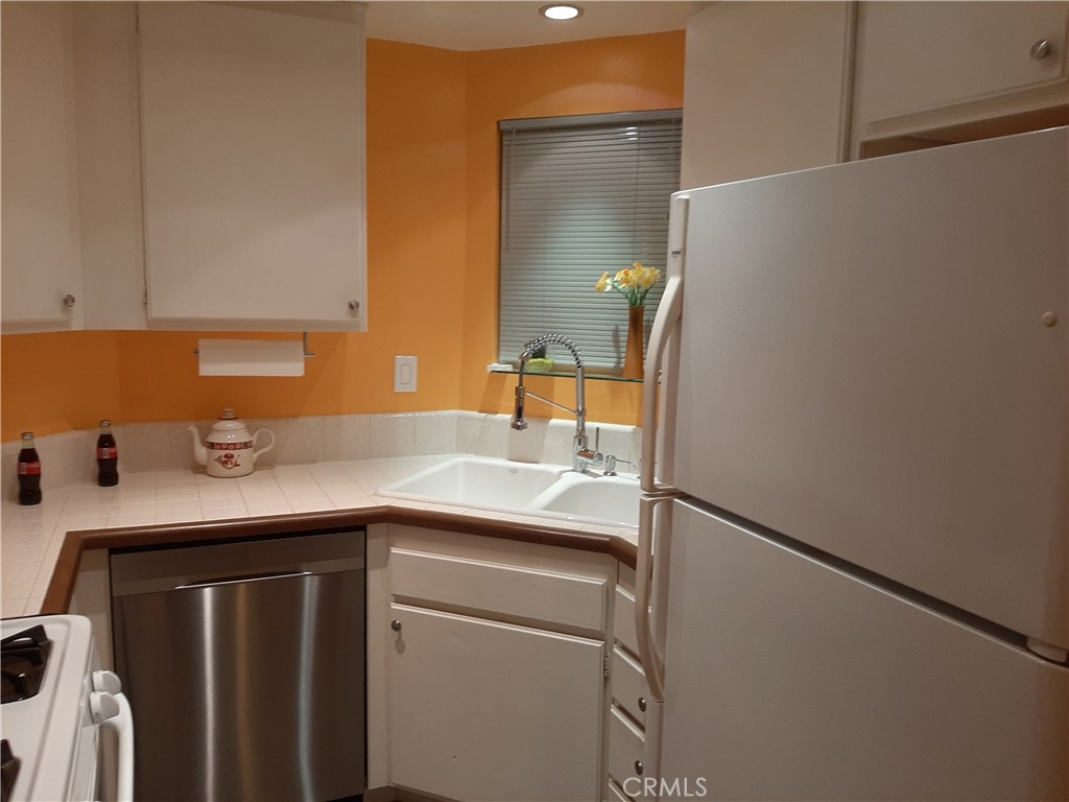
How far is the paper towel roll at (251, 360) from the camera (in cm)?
231.8
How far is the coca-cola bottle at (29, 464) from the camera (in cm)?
215.1
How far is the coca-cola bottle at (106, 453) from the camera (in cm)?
236.6
